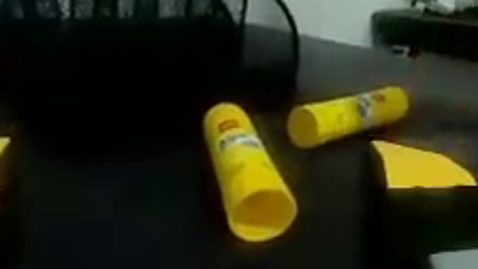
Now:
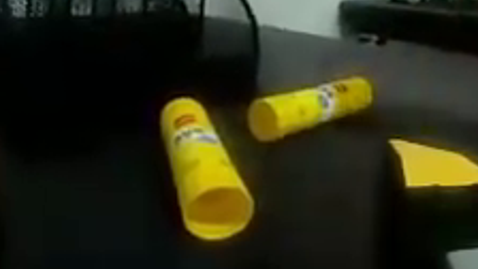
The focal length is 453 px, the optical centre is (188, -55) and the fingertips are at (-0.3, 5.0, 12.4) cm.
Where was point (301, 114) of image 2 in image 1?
[340, 122]
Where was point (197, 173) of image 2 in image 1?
[242, 177]
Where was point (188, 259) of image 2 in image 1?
[224, 261]
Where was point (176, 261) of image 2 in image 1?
[210, 263]
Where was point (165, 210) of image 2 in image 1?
[208, 212]
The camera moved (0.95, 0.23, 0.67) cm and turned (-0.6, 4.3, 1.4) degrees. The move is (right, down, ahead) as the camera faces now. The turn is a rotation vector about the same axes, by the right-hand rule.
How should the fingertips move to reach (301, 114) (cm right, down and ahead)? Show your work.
Same point in image 1: (340, 122)
Lens distortion: too large to triangulate
Depth ≈ 28.4 cm
Right of the camera ≈ 7.6 cm
Down from the camera ≈ 11.4 cm
Offset = (right, down, depth) − fingertips = (7.6, 11.4, 28.4) − (-0.3, 5.0, 12.4) = (7.9, 6.4, 16.0) cm
Between the fingers? no
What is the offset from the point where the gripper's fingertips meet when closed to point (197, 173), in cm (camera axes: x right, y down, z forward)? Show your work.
Same point in image 1: (242, 177)
Lens distortion: too large to triangulate
Depth ≈ 18.0 cm
Right of the camera ≈ 0.4 cm
Down from the camera ≈ 10.0 cm
Offset = (right, down, depth) − fingertips = (0.4, 10.0, 18.0) − (-0.3, 5.0, 12.4) = (0.7, 5.0, 5.6) cm
Between the fingers? no
